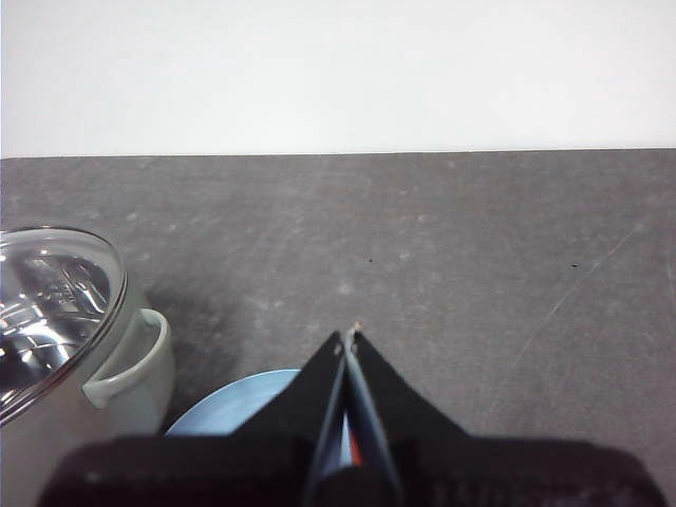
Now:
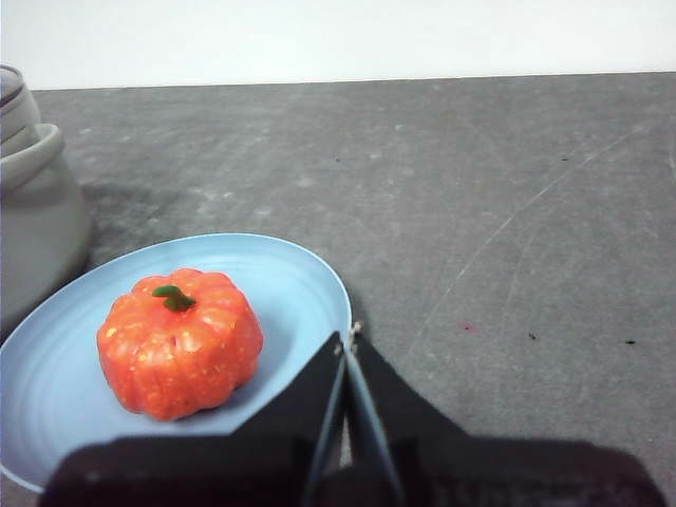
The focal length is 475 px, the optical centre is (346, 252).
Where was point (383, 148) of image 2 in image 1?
[411, 246]
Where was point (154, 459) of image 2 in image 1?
on the gripper
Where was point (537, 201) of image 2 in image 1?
[552, 318]
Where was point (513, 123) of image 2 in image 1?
[526, 215]
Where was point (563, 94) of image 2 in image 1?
[570, 178]
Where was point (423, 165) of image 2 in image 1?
[448, 269]
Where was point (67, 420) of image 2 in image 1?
out of view
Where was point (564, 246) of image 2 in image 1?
[578, 374]
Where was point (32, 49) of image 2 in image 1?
[66, 121]
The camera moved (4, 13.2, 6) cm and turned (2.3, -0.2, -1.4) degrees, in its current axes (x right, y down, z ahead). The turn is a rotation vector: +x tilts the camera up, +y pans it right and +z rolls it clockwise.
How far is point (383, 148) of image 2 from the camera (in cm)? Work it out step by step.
Same point in image 1: (411, 246)
Lens distortion: small
Without the rotation = (411, 246) rotated by (-2.3, 0.2, 1.4) degrees = (413, 267)
Parallax in y = 267 - 148 = 119 px
Pixels from centre = 267 - 252 = 15 px
Depth = (focal length * move down - pixels from centre * move ahead) / parallax = (475 * 13.2 - 15 * 6) / 119 = (6270 - 90) / 119 = 6180 / 119 = 51.9 cm
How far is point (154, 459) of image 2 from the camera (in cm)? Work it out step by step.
Same point in image 1: it moves with the camera, so can't triangulate
Estimated depth: about 5.3 cm
